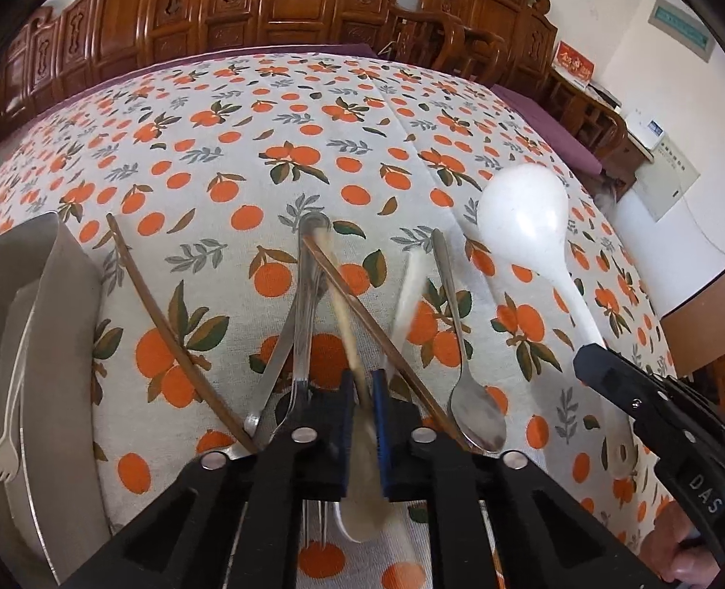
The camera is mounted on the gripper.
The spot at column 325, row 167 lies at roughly 211 millimeters from the camera.
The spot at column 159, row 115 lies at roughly 226 millimeters from the camera.
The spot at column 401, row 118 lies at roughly 284 millimeters from the camera.
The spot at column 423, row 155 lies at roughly 248 millimeters from the camera.
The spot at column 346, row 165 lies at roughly 217 millimeters from the camera.
